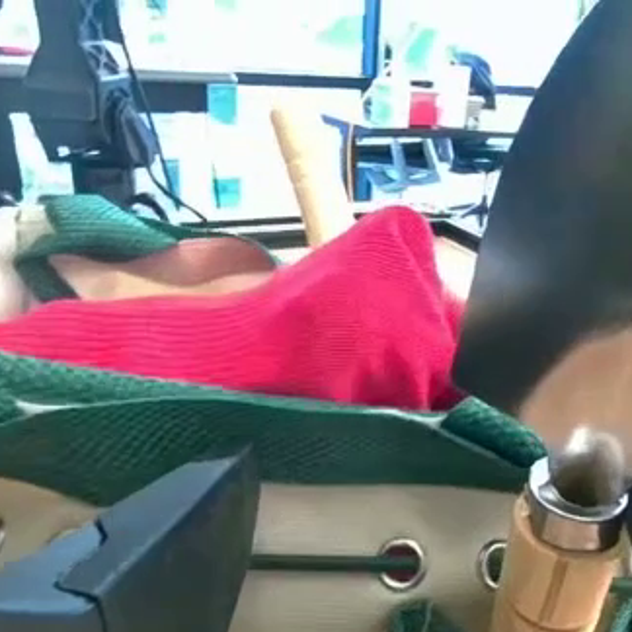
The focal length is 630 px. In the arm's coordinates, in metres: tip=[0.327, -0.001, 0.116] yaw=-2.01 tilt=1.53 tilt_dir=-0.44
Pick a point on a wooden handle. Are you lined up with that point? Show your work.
Wooden handle: at (554, 582)
Where the gripper would land if it went straight down: (445, 558)
Offset right in the picture ≈ 0.016 m
Offset up in the picture ≈ -0.017 m
Picture right, in the arm's axes = (cos(yaw), sin(yaw)) = (cos(-2.01), sin(-2.01)) = (-0.425, -0.905)
Picture up, in the arm's axes = (-sin(yaw), cos(yaw)) = (0.905, -0.425)
Move = offset right × picture right + offset up × picture up = 0.016 × (-0.425, -0.905) + (-0.017) × (0.905, -0.425) = (-0.022, -0.007) m
New position = tip + move = (0.327, -0.001) + (-0.022, -0.007) = (0.305, -0.008) m
Distance to move = √((-0.022)² + (-0.007)²) = 0.023 m
Lined up (within 0.02 m)? 0.023 ≥ 0.02, so no
